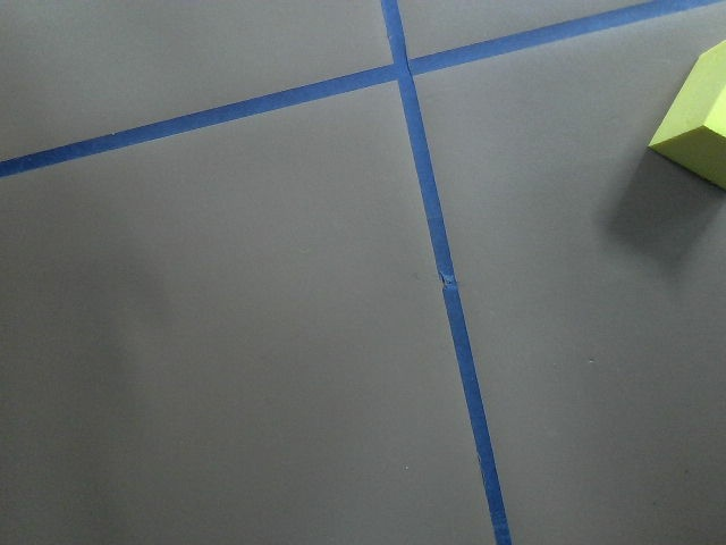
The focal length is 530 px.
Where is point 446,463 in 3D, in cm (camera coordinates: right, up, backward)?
(5.4, -12.3, -34.4)

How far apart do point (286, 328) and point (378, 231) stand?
8.7cm

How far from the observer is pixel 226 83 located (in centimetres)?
33.4

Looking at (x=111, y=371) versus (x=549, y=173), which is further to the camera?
(x=111, y=371)

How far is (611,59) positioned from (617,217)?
0.10 metres

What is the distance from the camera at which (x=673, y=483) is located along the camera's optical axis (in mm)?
337

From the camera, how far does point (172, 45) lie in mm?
334

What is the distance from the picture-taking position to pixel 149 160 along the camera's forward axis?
0.34 metres

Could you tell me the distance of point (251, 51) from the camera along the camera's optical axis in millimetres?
332

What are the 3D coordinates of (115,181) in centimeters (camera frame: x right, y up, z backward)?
(-16.1, 6.1, -34.3)

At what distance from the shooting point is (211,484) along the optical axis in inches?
13.94

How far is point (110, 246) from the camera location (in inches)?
13.62

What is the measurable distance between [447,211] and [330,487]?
196 millimetres

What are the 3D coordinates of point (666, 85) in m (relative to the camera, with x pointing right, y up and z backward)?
(0.184, 0.115, -0.319)

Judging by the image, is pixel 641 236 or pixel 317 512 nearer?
pixel 641 236

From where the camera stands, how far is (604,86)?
0.32 metres

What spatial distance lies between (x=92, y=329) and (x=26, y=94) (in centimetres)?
15.9

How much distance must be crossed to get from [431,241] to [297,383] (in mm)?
127

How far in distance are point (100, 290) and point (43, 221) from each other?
0.191 feet

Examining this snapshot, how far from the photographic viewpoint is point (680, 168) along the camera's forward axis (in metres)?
0.32
